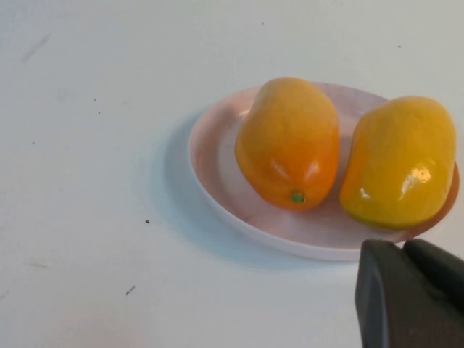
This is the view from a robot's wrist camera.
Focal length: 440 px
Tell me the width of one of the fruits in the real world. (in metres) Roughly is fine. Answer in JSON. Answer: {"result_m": 0.07}
